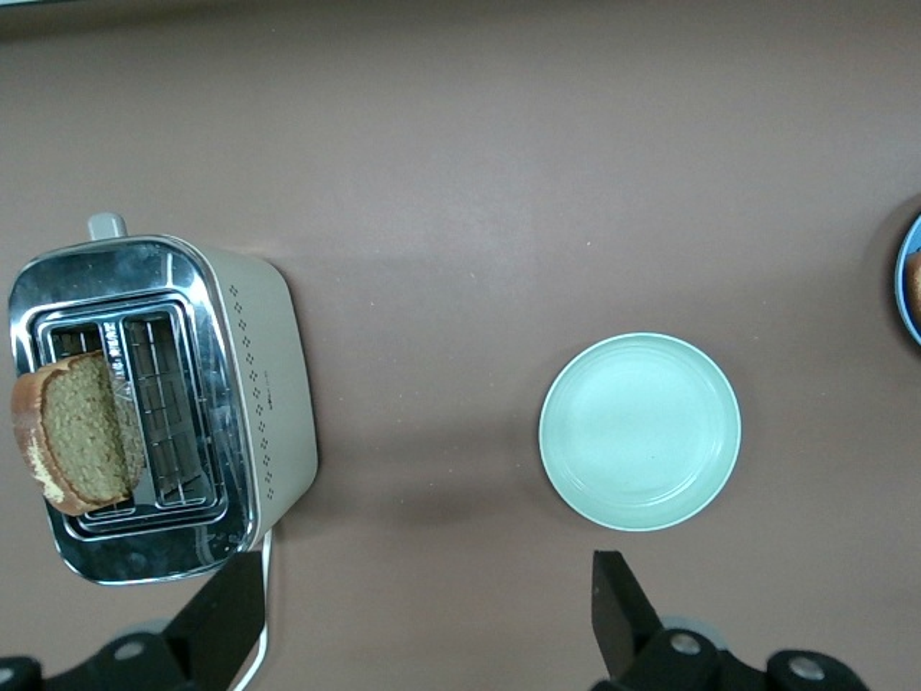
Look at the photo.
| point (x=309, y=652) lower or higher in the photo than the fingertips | lower |
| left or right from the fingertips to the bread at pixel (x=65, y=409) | left |
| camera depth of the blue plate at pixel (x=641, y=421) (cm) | 56 |
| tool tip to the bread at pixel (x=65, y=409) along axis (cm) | 20 |
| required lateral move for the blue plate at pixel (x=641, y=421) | right |
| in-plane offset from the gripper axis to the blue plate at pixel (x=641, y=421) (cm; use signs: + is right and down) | 19, 4 |
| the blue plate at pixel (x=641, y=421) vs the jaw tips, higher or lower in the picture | higher |
